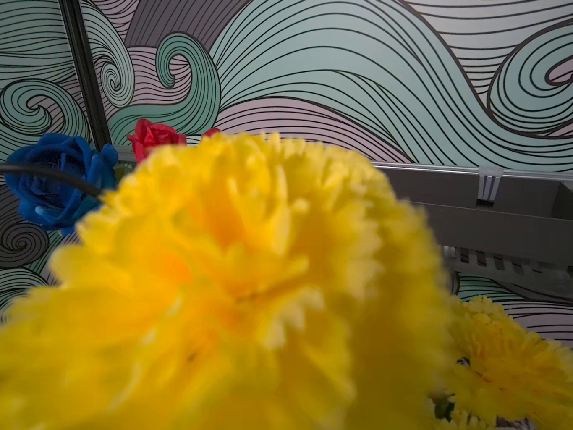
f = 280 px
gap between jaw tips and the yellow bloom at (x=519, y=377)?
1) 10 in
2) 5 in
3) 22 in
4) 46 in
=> 2
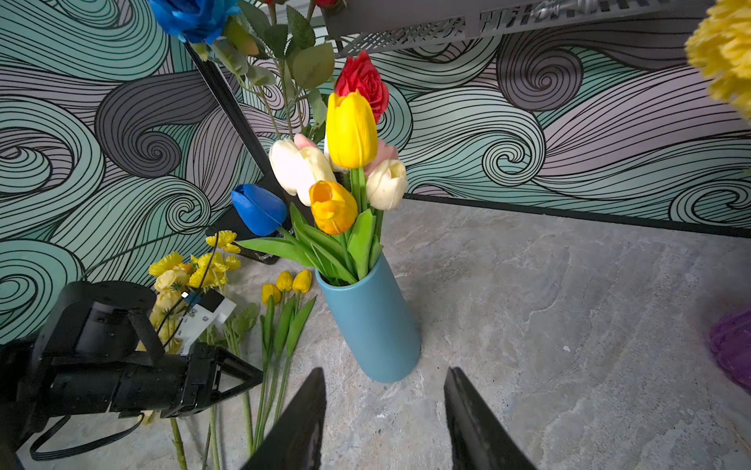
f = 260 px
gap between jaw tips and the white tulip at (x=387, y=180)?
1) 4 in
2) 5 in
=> 2
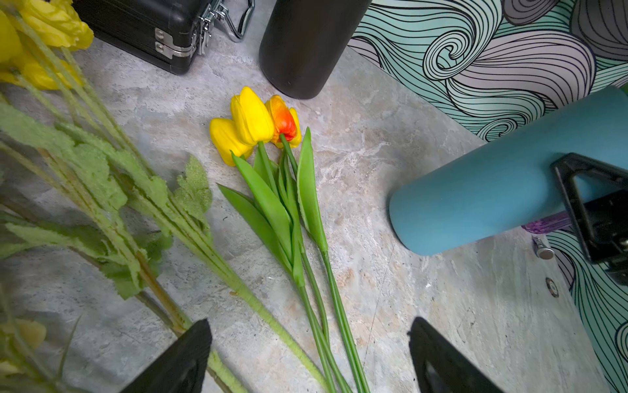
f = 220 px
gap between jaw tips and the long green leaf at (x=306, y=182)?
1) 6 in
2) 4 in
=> 1
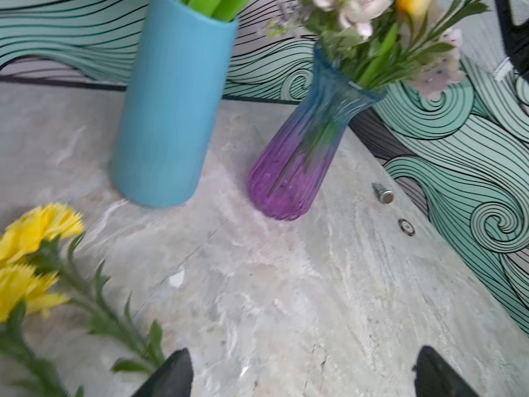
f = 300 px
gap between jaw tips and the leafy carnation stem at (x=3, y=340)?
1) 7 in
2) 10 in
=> 2
